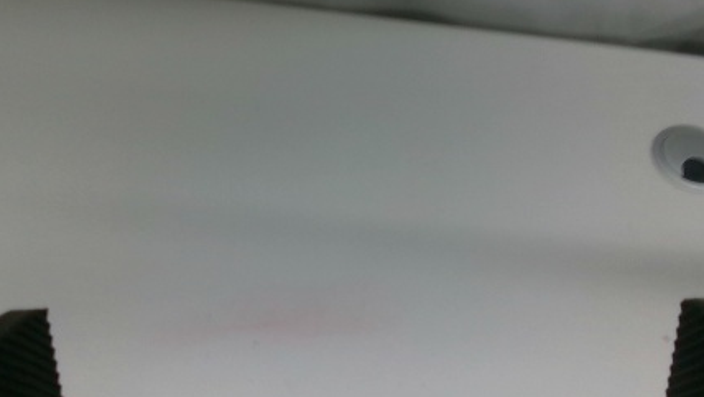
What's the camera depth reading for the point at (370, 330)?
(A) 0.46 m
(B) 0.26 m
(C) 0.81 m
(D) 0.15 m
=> A
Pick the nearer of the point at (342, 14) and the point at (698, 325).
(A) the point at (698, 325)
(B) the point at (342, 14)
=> A
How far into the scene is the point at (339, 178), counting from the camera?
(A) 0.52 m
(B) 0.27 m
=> A
